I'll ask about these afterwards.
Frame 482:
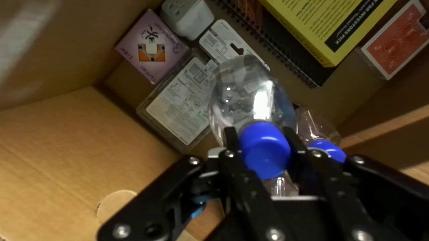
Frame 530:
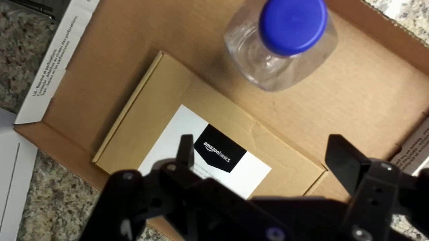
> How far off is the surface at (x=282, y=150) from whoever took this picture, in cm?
Roughly 27.6 cm
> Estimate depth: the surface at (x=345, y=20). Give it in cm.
Roughly 26.8 cm
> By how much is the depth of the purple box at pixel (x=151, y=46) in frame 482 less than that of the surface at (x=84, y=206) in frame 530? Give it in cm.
6.4 cm
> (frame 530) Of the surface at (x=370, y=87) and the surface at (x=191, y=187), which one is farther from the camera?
The surface at (x=370, y=87)
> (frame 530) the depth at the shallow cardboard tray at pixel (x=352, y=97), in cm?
Roughly 28.2 cm
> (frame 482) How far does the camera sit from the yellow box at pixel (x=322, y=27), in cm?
Roughly 31.1 cm
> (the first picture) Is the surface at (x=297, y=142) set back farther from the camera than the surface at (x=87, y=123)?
No
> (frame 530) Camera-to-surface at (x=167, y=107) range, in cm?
Roughly 28.3 cm
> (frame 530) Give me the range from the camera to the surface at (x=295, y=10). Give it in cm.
Roughly 10.9 cm
